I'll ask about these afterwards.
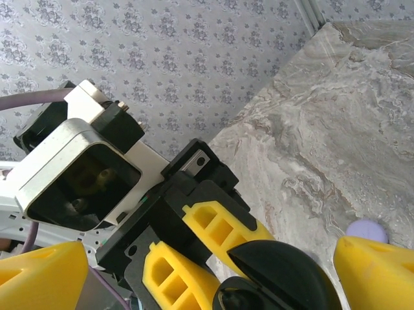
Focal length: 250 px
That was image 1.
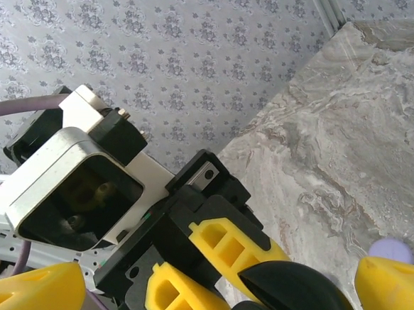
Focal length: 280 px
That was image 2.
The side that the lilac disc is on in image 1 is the right.
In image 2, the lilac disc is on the right.
